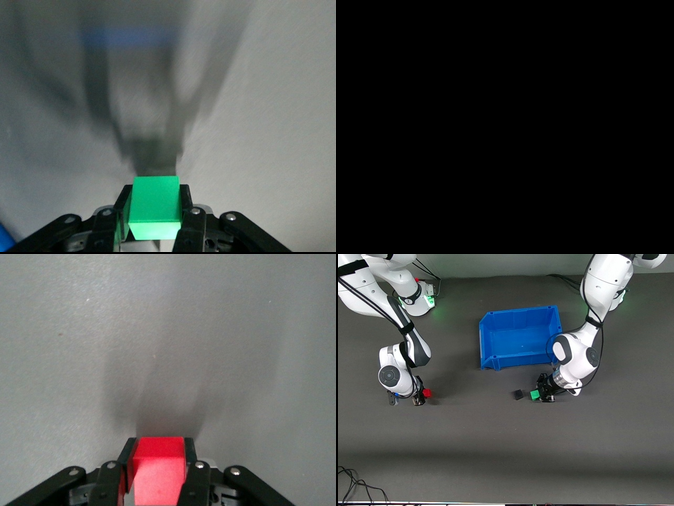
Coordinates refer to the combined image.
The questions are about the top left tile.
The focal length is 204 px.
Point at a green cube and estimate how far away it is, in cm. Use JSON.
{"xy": [154, 206], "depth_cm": 13.6}
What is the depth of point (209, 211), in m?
0.138
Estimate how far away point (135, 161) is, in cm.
17.1
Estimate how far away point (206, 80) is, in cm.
12.6
